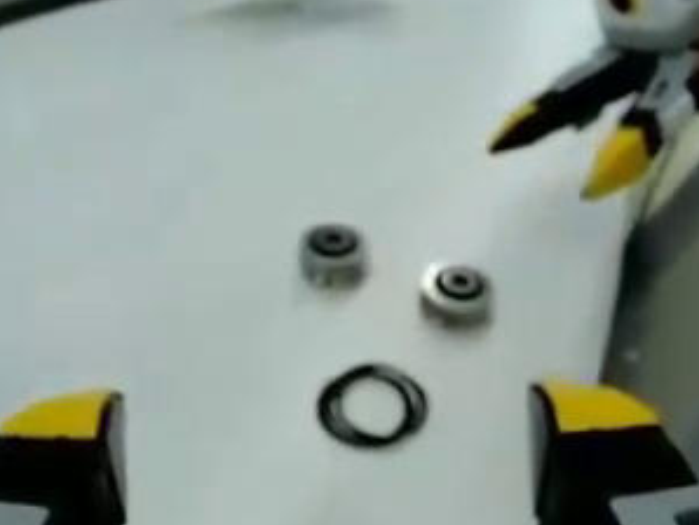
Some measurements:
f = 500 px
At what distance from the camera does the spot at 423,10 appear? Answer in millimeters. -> It's about 932mm away.
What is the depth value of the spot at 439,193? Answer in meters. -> 0.39m, roughly.
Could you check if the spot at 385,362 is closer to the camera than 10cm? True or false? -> False.
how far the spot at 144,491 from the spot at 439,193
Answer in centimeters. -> Roughly 30cm in a straight line.
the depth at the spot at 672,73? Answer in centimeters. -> I'd say 25cm.
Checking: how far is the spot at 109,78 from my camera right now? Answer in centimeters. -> Close to 56cm.
